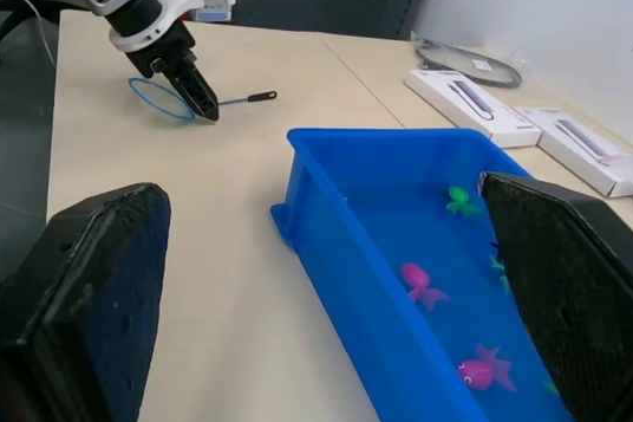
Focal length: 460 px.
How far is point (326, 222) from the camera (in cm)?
29.6
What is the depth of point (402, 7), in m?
1.049
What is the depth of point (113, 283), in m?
0.065
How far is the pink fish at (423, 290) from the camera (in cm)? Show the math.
Actual span: about 3.4 cm
Edge pixels: (401, 268), (435, 303)
Span in pixels = sqrt((435 - 401)^2 + (303 - 268)^2) = 49 px
Depth = focal length * actual span / span in pixels = 460 * 3.4 / 49 = 31.9 cm
